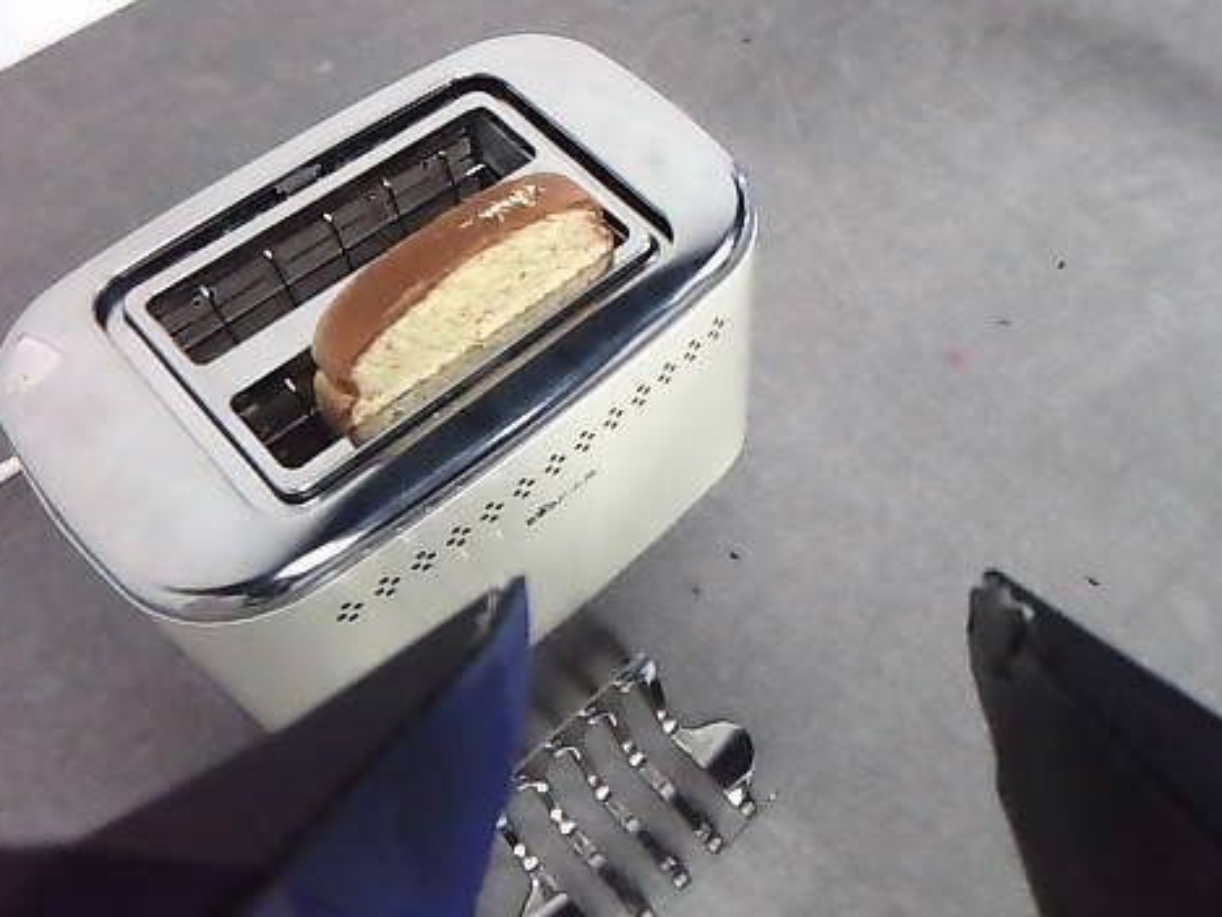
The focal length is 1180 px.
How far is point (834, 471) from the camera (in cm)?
58.1
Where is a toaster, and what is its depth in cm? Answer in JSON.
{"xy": [291, 549], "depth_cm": 35.5}
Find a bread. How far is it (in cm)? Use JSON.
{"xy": [510, 254], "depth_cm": 36.8}
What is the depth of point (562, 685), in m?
0.52
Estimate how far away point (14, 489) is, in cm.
56.3
